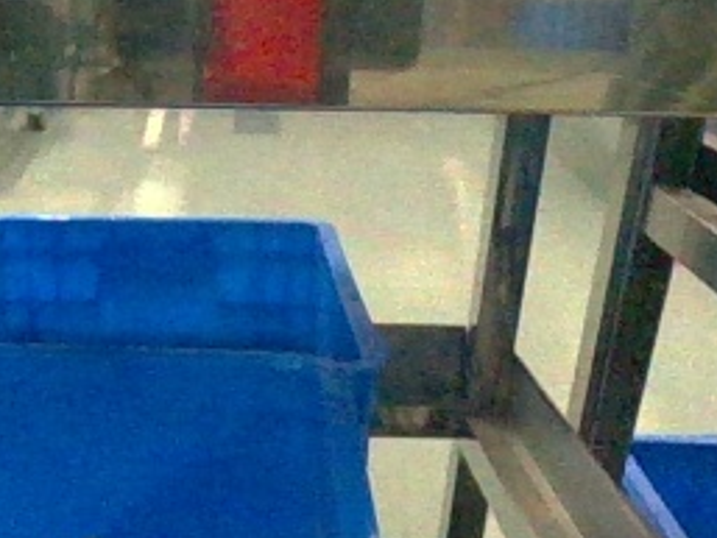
Determine whether the point at (311, 444) is positioned farther from the camera than the point at (645, 204).
a: No
b: Yes
a: No
how far away is the point at (595, 391) from the camera in this shot
a: 60.1 centimetres
b: 104.3 centimetres
c: 34.7 centimetres
b: 104.3 centimetres
So how far away from us is the point at (693, 182) in this picture?
a: 37.5 centimetres
b: 60.3 centimetres
c: 155.7 centimetres
d: 96.9 centimetres
d: 96.9 centimetres
Guess how far the point at (9, 335) is from the lens.
a: 100.0 centimetres
b: 162.0 centimetres
a: 100.0 centimetres
Measure the straight-line distance from the point at (645, 204) to the point at (9, 335).
a: 105.4 centimetres
b: 30.7 centimetres
c: 16.5 centimetres
d: 56.8 centimetres
d: 56.8 centimetres
If I'm looking through this camera, how far away is the point at (595, 316)?
a: 269.0 centimetres
b: 102.4 centimetres
c: 166.0 centimetres
b: 102.4 centimetres
Are the camera and the point at (90, 291) separated by more than 70 centimetres?
a: Yes
b: No
a: Yes
